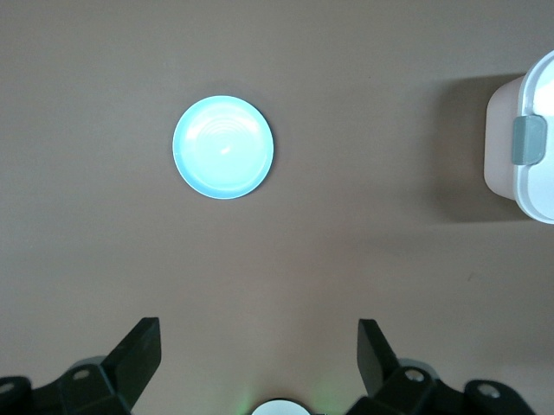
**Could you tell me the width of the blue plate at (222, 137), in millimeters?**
182 millimeters

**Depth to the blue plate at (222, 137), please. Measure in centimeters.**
61.2 centimeters

